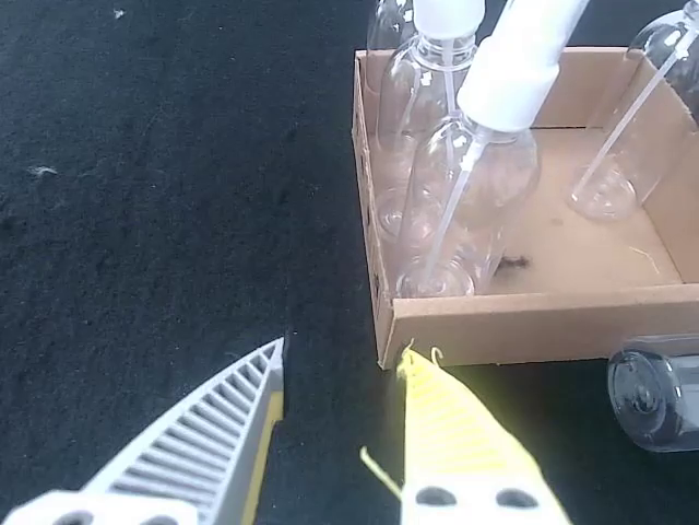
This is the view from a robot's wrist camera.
Input: Distance from camera to point [557, 376]: does it exceed 10 centimeters?
Output: Yes
Input: what is distance of point [646, 153] to the camera
Output: 25.4 centimeters
Input: What's nearer the camera in this picture, point [49, 237] or point [572, 440]?
Output: Point [572, 440]
Input: How far away does point [692, 440] sit from the point where this was shot?
Output: 17.1 centimeters
Input: Point [692, 440] to point [572, 440], how far?
Output: 4.3 centimeters
Input: Which lies at a shorter distance from the camera: point [497, 223] or point [300, 168]?
Output: Point [497, 223]
